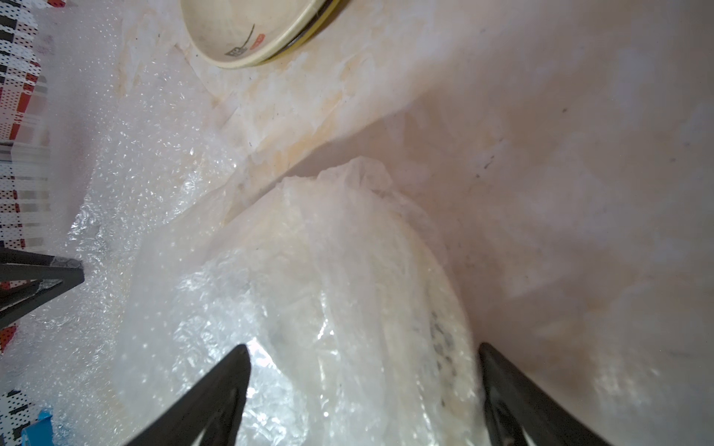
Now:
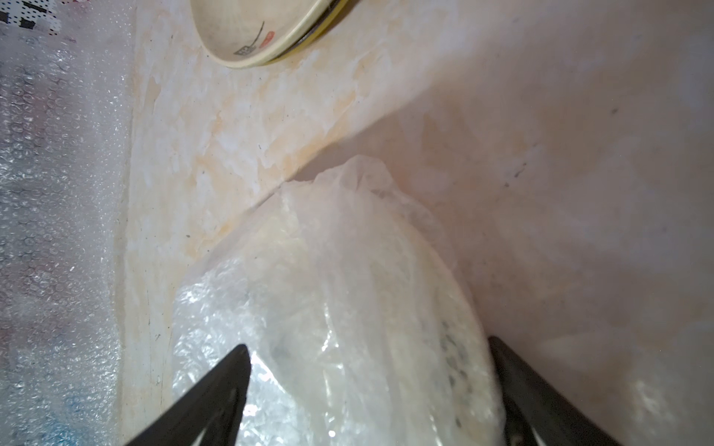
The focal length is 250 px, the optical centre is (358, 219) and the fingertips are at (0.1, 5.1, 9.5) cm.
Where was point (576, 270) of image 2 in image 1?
[537, 248]
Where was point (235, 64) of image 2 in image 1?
[226, 64]
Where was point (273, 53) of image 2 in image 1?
[264, 55]
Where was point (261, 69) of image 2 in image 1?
[251, 69]
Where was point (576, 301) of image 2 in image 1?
[537, 276]
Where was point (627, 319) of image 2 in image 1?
[579, 290]
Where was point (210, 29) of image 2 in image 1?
[202, 31]
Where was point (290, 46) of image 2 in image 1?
[280, 49]
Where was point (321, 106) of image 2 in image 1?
[310, 105]
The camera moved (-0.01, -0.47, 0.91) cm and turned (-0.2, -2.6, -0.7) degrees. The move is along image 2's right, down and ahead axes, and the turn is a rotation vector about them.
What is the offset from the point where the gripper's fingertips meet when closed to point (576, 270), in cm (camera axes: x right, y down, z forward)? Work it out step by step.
Same point in image 1: (537, 248)
Lens distortion: small
With the camera's turn undone = (537, 248) rotated by (0.2, 2.6, 0.7) degrees = (554, 250)
Shift in x = 554 − 576 = -22 px
Pixels from centre = 554 − 358 = 196 px
Depth = (focal length × move right − pixels from centre × move ahead) ÷ shift = (250 × (-0.01) − 196 × 0.91) ÷ (-22) = (-2.5 − 178.36) ÷ (-22) = -180.86 ÷ (-22) = 8.2 cm
Right of the camera = (x − centre x) × depth ÷ focal length = (576 − 358) × 8.2 ÷ 250 = 7.2 cm
Down from the camera = (y − centre y) × depth ÷ focal length = (270 − 219) × 8.2 ÷ 250 = 1.7 cm
Offset = (right, down, depth) − fingertips = (7.2, 1.7, 8.2) − (0.1, 5.1, 9.5) = (7.1, -3.4, -1.3) cm
Would the fingertips close on that exact spot? no
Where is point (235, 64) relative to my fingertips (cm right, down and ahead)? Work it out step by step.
Same point in image 1: (226, 64)
Lens distortion: small
With the camera's turn undone = (226, 64) rotated by (0.2, 2.6, 0.7) degrees = (242, 65)
Shift in x = 242 − 235 = 7 px, too small to triangulate
Depth by eye ≈ 13.0 cm
Right of the camera ≈ -6.5 cm
Down from the camera ≈ -7.5 cm
Offset = (right, down, depth) − fingertips = (-6.5, -7.5, 13.0) − (0.1, 5.1, 9.5) = (-6.6, -12.6, 3.5) cm
Would the fingertips close on that exact spot? no
